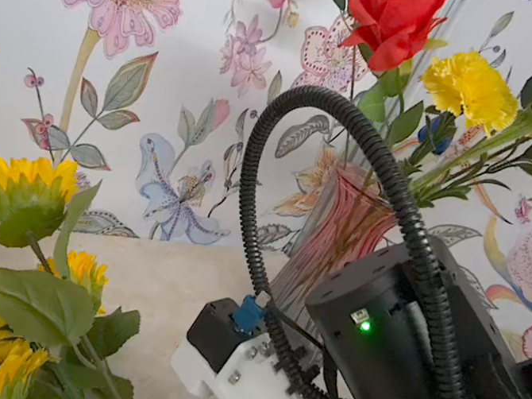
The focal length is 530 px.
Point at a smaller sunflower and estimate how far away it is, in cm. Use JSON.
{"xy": [20, 193], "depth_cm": 40.7}
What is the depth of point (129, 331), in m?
0.467
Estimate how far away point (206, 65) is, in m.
0.659
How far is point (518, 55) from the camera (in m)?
0.742
